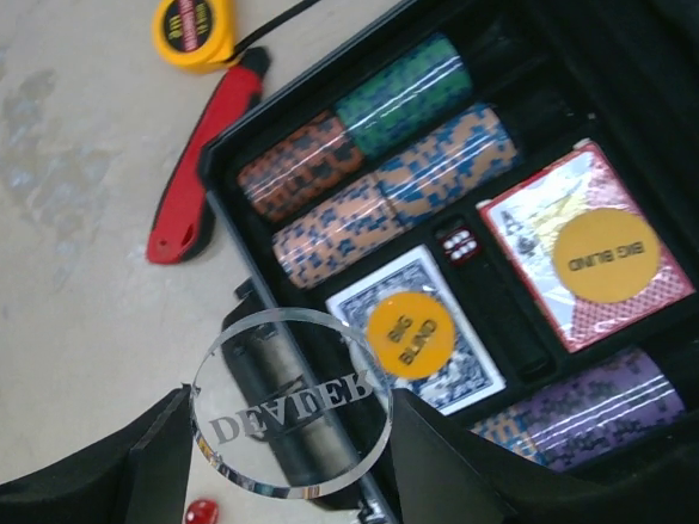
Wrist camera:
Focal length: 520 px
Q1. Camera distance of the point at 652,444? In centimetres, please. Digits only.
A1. 27.1

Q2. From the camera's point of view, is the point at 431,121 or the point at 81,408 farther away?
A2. point at 81,408

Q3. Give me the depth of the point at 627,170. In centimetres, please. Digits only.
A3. 27.4

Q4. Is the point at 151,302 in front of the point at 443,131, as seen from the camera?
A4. no

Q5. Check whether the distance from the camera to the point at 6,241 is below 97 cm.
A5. yes

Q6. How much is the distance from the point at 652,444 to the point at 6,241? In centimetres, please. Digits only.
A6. 45.9

